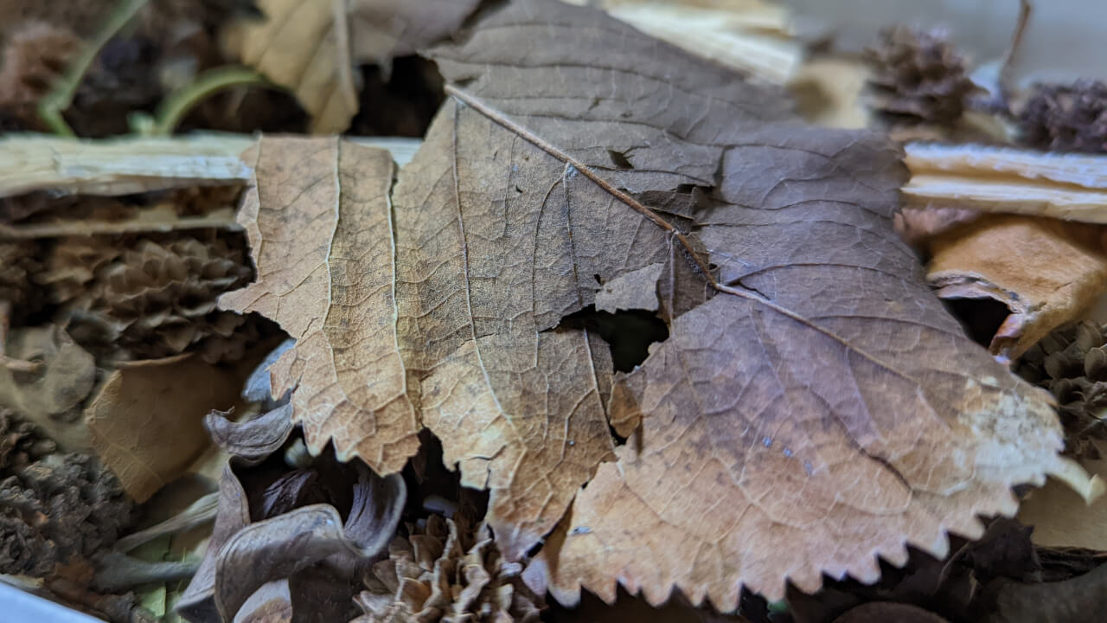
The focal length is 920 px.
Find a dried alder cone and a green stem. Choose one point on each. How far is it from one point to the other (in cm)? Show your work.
Dried alder cone: pixel (159, 298), depth ≈ 9.8 cm
Green stem: pixel (200, 93), depth ≈ 12.0 cm
Difference in the image plane ≈ 2.7 cm
Depth difference = 12.0 - 9.8 = 2.2 cm
Distance = sqrt(difference in the image plane^2 + depth difference^2) = sqrt(2.7^2 + 2.2^2) = 3.5 cm
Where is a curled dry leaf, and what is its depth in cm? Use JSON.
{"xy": [156, 419], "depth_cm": 9.5}
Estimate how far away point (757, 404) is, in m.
0.077
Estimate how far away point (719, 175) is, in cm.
9.1
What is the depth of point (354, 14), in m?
0.119
